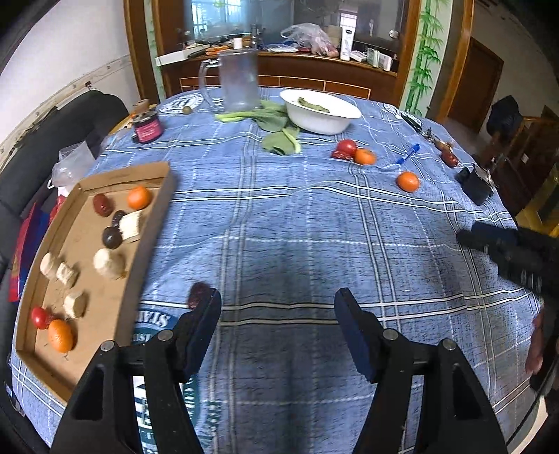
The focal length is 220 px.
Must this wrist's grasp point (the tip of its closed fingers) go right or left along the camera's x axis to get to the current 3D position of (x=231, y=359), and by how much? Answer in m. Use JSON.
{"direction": "left", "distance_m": 0.038}

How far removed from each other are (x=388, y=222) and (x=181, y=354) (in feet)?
0.825

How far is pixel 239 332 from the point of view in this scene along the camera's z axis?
0.164 m

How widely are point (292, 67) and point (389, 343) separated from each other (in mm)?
973

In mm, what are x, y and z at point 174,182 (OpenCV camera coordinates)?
(-137, -69, 253)

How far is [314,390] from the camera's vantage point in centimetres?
13.6

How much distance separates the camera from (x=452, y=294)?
0.179 meters

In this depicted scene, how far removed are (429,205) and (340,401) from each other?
28.5 cm

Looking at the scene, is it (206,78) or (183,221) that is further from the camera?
(206,78)

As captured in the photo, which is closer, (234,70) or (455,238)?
(455,238)

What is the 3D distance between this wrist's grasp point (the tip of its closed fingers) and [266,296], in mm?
57

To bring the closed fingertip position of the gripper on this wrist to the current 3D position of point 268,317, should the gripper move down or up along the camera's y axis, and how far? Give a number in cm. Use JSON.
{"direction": "down", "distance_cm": 3.5}

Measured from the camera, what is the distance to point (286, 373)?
0.474ft

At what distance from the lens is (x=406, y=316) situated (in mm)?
171

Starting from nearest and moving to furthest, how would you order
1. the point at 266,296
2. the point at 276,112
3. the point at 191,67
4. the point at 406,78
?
the point at 266,296 → the point at 276,112 → the point at 406,78 → the point at 191,67

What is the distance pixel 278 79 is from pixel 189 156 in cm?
71.7

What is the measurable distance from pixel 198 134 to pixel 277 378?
39.8cm

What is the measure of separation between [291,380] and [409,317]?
4.95 inches

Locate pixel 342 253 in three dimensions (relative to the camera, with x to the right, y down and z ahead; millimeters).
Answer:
(65, 19, 213)

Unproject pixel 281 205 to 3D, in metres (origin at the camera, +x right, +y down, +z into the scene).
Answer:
(0.004, -0.032, 0.235)

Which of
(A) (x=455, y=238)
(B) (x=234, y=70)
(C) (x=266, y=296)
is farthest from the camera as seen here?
(B) (x=234, y=70)

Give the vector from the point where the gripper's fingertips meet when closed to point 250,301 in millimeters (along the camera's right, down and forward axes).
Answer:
(-24, 24, 50)

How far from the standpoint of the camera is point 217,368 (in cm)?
14.4

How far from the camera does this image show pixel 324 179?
0.885ft

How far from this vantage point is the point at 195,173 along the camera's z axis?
28.2cm

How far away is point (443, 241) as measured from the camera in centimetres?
22.3
